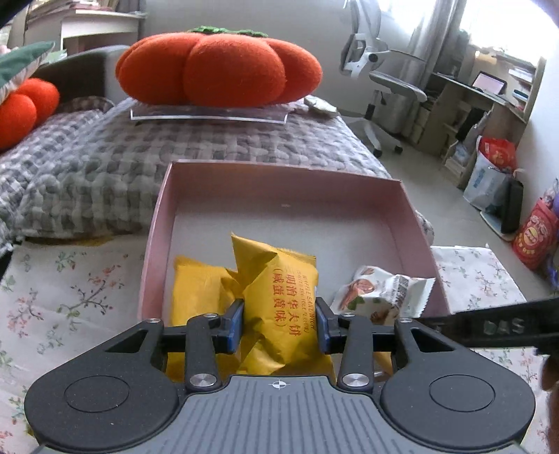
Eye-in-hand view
> Is the spot at pixel column 409, row 377 out past 1 in from the camera? Write 1 for yes and 0 for no.
1
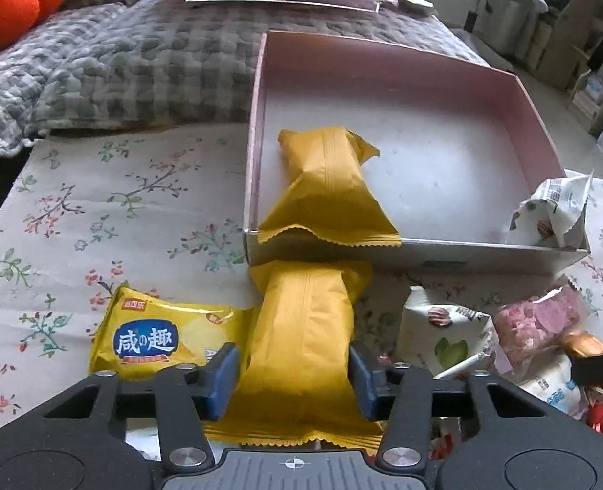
> Is the spot at pixel column 349, row 221 out past 20 in from the camera? Write 1 for yes and 0 for no.
0
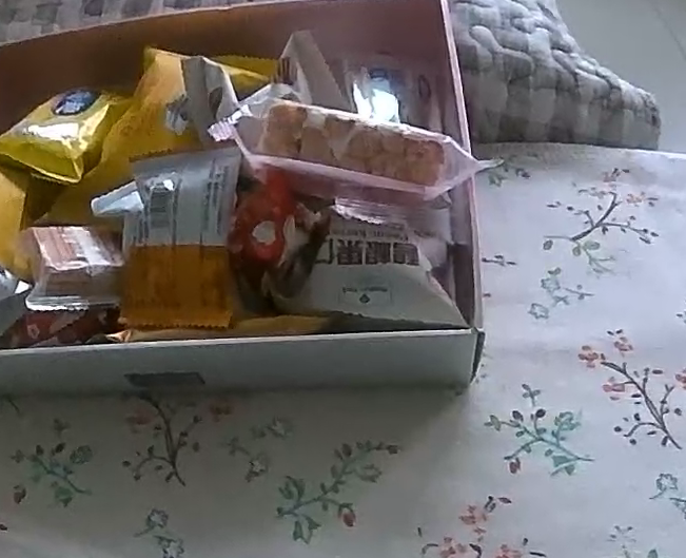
> Is the spot at pixel column 370, row 228 out past 20 in from the camera? Write 1 for yes and 0 for no.
0
